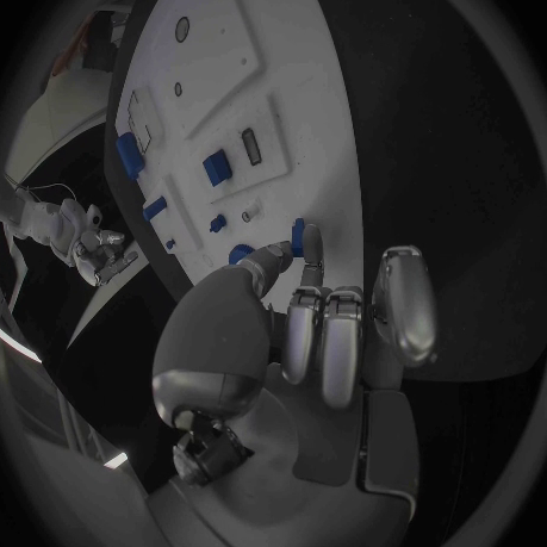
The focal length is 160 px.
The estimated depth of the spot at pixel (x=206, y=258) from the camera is 277 mm.
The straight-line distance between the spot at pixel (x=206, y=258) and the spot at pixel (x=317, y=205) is 217 mm.
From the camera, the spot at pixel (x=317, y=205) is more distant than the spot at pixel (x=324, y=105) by 46 mm.
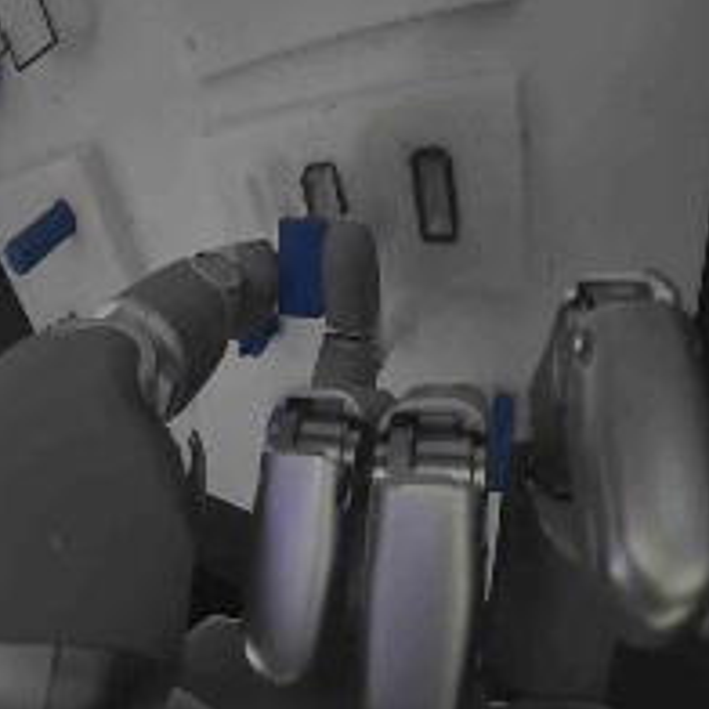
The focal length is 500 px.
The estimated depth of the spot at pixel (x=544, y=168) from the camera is 132 mm.
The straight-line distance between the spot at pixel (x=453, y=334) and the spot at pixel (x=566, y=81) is 79 mm.
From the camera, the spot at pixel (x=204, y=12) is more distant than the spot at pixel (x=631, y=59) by 30 mm.
